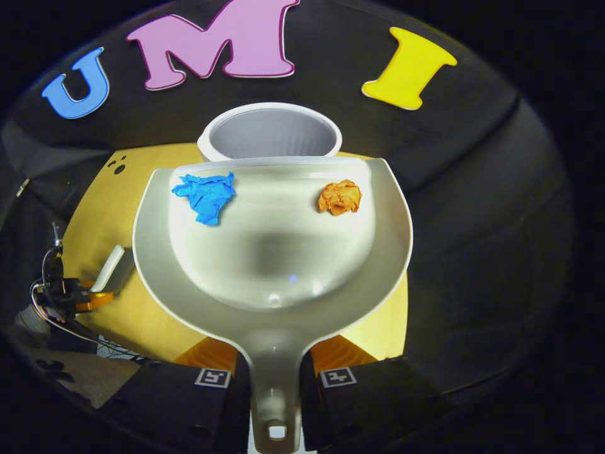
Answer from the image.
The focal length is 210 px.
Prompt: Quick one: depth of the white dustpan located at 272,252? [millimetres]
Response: about 153 millimetres

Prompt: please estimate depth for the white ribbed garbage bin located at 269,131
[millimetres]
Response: about 407 millimetres

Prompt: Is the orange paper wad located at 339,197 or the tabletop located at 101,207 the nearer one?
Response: the orange paper wad

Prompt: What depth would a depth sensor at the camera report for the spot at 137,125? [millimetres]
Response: about 413 millimetres

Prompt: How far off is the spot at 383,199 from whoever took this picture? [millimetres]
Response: about 157 millimetres

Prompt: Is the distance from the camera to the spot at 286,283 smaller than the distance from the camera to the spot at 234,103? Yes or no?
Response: yes

